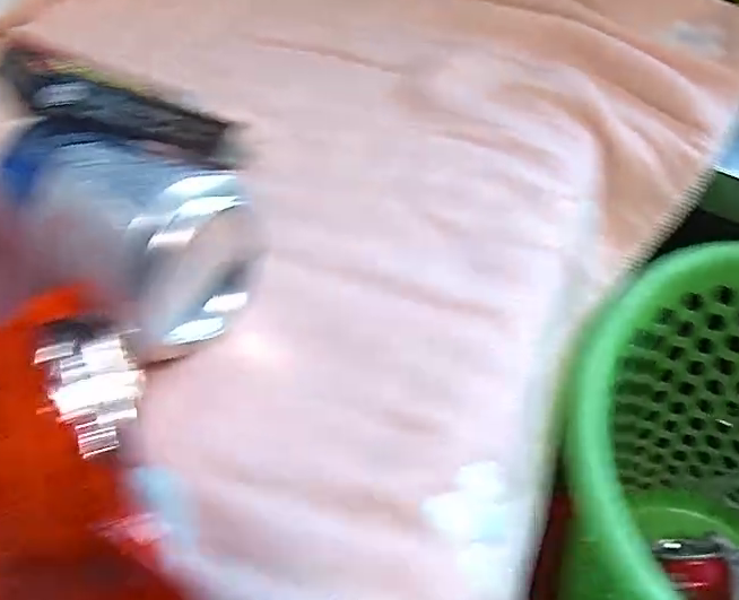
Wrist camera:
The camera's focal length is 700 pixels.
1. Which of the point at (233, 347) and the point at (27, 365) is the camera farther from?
Looks like the point at (233, 347).
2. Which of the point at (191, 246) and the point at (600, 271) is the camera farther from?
Looks like the point at (600, 271).
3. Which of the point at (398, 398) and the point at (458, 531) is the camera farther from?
Looks like the point at (398, 398).
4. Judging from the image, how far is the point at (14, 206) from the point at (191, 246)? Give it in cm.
Roughly 7.4 centimetres in a straight line.
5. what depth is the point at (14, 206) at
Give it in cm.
I'd say 22.2 centimetres.
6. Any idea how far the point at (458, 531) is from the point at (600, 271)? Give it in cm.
It's about 16.8 centimetres.
